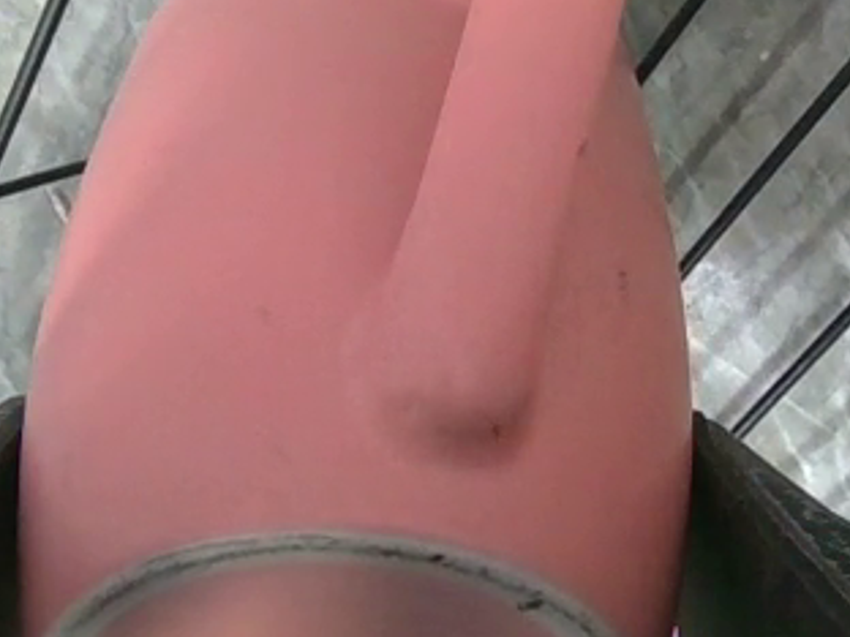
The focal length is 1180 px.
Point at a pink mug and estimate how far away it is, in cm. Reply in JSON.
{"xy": [355, 450], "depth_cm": 9.6}
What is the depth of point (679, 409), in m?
0.120
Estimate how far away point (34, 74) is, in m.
0.261
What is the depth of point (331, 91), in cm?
11.6
